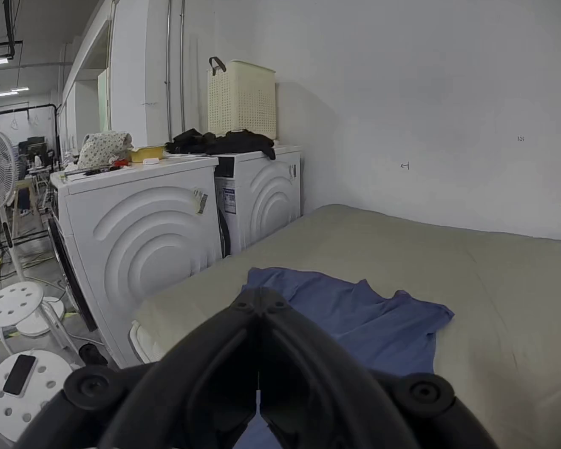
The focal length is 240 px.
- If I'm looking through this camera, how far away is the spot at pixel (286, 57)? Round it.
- 133 cm
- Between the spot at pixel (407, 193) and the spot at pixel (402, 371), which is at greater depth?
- The spot at pixel (407, 193)
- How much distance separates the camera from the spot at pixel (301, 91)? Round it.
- 136 cm
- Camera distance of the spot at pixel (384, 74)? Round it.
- 105 cm
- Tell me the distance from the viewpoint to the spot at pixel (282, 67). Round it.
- 138 cm
